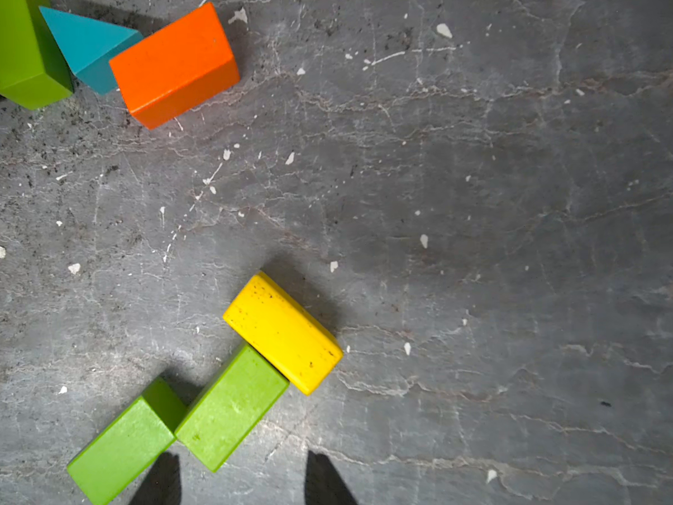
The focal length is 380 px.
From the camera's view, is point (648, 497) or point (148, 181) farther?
point (648, 497)

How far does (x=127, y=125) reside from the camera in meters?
0.200

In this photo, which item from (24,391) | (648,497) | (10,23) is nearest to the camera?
(10,23)

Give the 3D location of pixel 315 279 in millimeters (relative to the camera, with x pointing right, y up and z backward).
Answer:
(-14, -14, -217)

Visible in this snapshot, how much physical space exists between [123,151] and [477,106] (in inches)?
7.85

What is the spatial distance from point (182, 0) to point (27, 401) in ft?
0.807

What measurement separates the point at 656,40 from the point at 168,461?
0.942 feet

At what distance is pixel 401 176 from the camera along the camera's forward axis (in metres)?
0.221

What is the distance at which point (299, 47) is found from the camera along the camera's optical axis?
211mm

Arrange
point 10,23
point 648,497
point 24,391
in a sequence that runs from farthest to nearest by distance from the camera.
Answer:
point 648,497
point 24,391
point 10,23

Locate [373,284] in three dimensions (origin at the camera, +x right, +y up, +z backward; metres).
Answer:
(0.019, -0.017, -0.222)

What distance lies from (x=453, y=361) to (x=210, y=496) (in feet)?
0.525

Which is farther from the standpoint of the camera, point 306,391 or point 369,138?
point 369,138

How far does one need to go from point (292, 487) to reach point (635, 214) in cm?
23.0

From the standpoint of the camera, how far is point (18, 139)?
19.2 cm

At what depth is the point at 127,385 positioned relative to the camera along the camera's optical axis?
0.675 feet

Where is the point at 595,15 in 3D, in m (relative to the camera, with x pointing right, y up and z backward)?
(0.128, 0.113, -0.230)

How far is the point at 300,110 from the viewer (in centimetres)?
21.3

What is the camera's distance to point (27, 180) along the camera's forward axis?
193mm

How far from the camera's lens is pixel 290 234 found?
0.215 meters

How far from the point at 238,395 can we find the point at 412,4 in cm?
21.4

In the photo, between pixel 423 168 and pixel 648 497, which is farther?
pixel 648 497

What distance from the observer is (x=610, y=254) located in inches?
9.28
